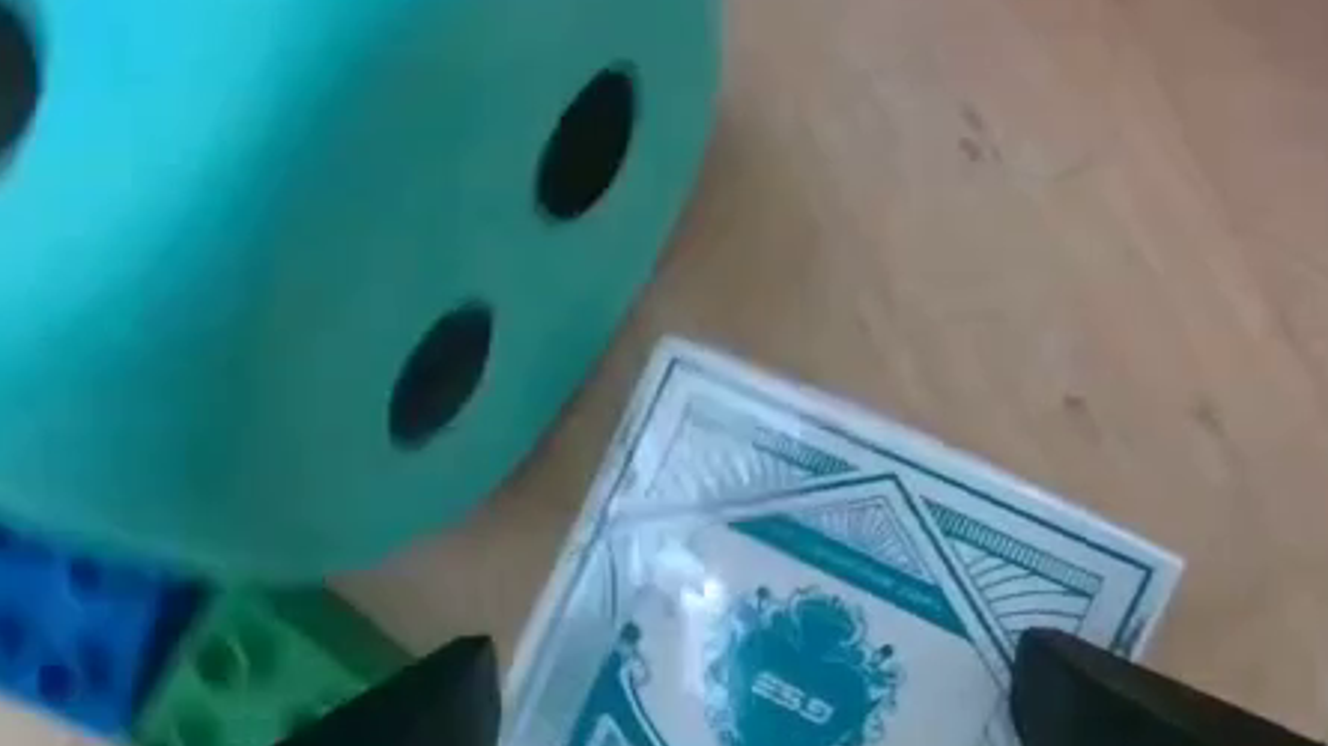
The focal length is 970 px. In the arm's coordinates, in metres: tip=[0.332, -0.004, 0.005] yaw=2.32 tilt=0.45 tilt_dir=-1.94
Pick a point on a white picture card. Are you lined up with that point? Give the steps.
White picture card: pixel (807, 693)
Spot straight below the gripper: (767, 651)
Offset right in the image ≈ 0.004 m
Offset up in the image ≈ -0.005 m
Image right, in the arm's axes = (cos(yaw), sin(yaw)) = (cos(2.32), sin(2.32)) = (-0.681, 0.732)
Image up, in the arm's axes = (-sin(yaw), cos(yaw)) = (-0.732, -0.681)
Move = offset right · image right + offset up · image up = 0.004 · (-0.681, 0.732) + (-0.005) · (-0.732, -0.681) = (0.001, 0.006) m
Target = tip + move = (0.332, -0.004) + (0.001, 0.006) = (0.333, 0.002) m
Distance to move = √(0.001² + 0.006²) = 0.006 m
Lined up (within 0.02 m)? 0.006 < 0.02, so yes
